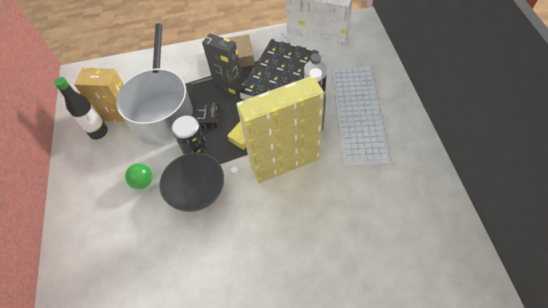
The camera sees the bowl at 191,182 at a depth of 113.1cm.
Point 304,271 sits 98.8cm from the camera.
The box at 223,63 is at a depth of 117.4cm.
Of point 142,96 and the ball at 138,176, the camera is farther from point 142,96.
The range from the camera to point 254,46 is 139.5cm.
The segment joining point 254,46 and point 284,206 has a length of 60.7cm.
